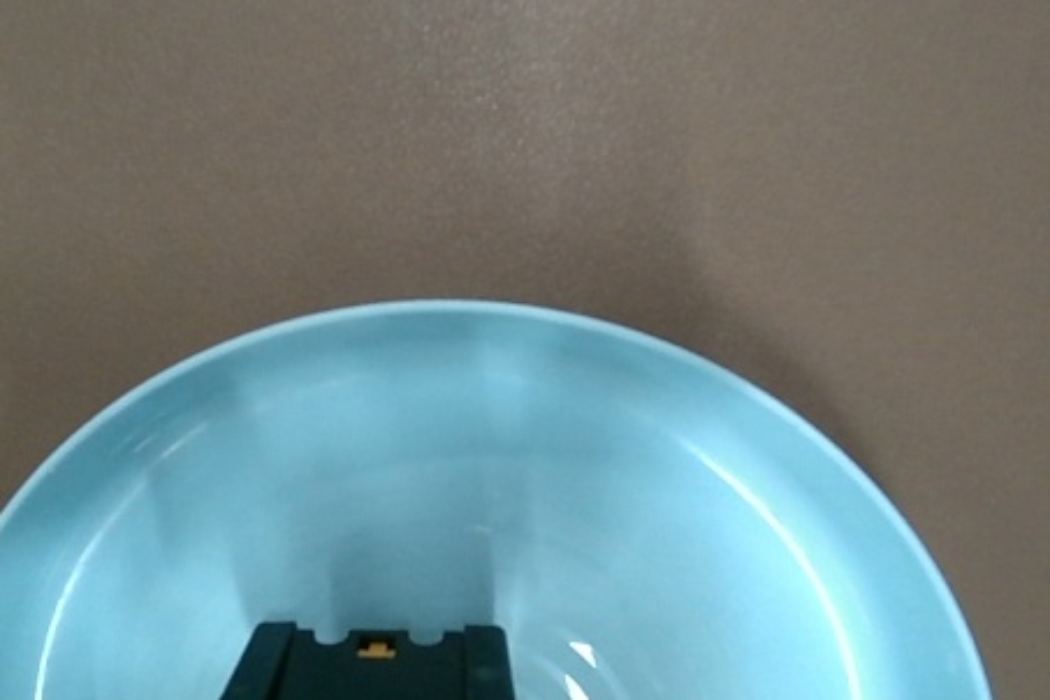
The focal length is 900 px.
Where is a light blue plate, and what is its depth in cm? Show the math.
Location: (696, 578)
Edges: (2, 518), (970, 640)
Size in the image = √((970 - 2)² + (640 - 518)²) = 976 px
True size ≈ 16.1 cm
Depth = focal length · true size / size in the image = 900 · 16.1 / 976 = 14.8 cm
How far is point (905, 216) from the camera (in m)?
0.155
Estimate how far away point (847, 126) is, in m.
0.153
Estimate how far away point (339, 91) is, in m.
0.154
